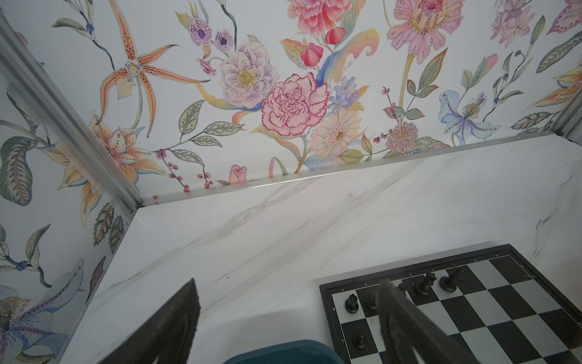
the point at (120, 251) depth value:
42 cm
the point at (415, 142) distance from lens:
57 cm
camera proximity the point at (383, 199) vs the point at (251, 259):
the point at (251, 259)
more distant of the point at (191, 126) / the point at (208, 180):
the point at (208, 180)
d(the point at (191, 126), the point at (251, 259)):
30 cm
